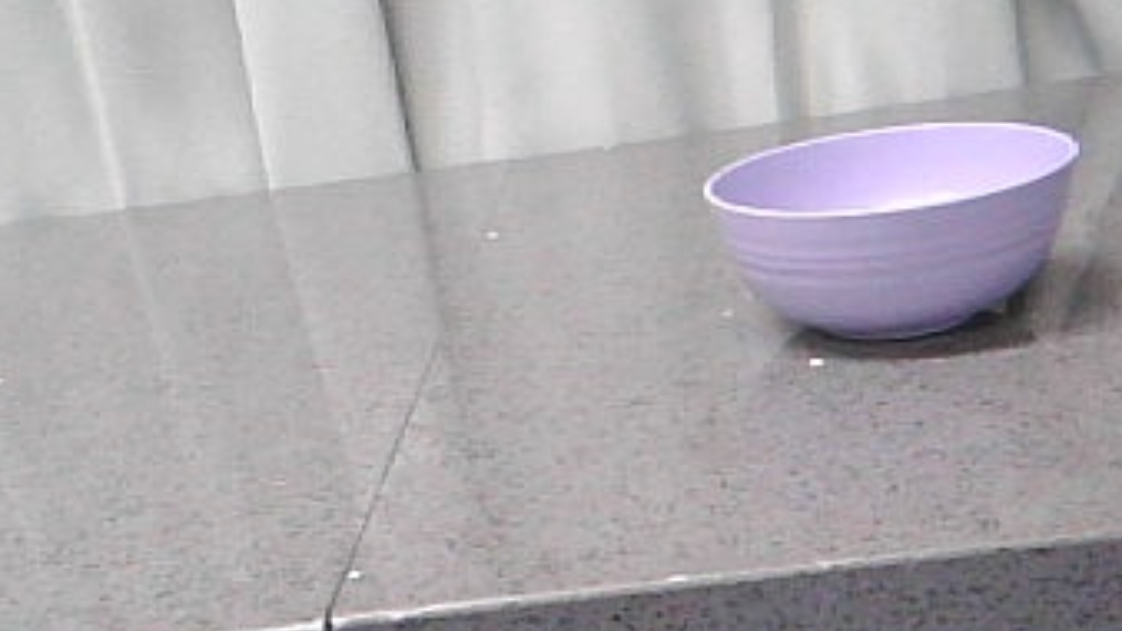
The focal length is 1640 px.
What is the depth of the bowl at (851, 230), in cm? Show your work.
Actual span ≈ 11.4 cm
Endpoints: (721, 230), (1053, 230)
Apparent span = 1053 - 721 = 332 px
Distance = focal length × actual span / apparent span = 1640 × 11.4 / 332 = 56.3 cm
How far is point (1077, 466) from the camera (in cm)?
47.3
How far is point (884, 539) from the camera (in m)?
0.45
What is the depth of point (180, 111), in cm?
103.5
